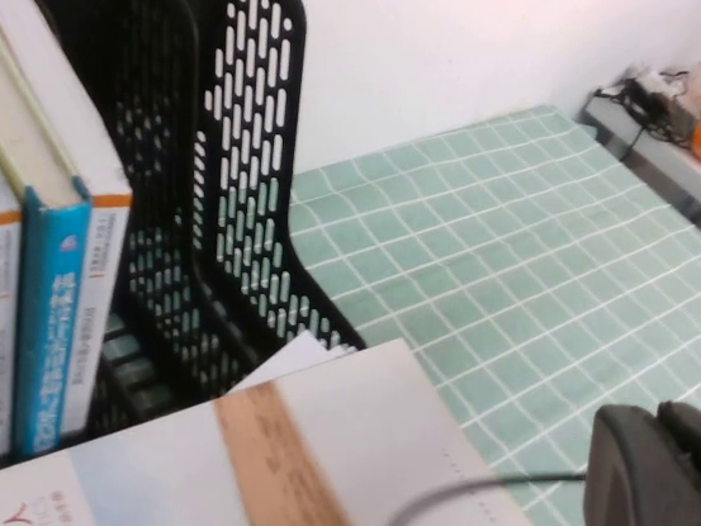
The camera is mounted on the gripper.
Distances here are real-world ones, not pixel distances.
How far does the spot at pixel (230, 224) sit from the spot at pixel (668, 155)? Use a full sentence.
The actual distance between the spot at pixel (668, 155) and the spot at pixel (230, 224) is close to 73.8 cm.

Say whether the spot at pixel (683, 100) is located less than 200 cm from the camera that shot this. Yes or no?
yes

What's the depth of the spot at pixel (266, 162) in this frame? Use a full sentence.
From where the picture was taken, the spot at pixel (266, 162) is about 53.9 cm away.

